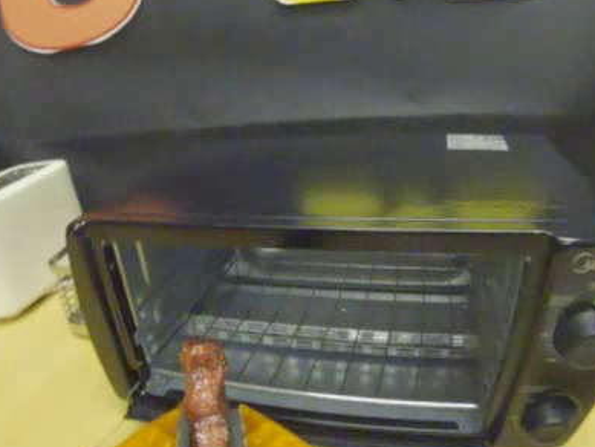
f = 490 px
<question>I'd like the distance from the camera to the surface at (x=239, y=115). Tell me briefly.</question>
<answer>The depth is 641 mm.</answer>
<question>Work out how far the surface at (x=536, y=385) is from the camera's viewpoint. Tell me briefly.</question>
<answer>About 251 mm from the camera.</answer>
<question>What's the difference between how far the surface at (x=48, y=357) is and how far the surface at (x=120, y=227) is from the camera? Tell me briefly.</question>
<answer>It's 159 mm deeper.</answer>
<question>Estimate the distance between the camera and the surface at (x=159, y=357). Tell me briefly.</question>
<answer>Approximately 361 mm.</answer>
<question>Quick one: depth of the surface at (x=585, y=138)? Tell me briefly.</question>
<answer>Roughly 562 mm from the viewpoint.</answer>
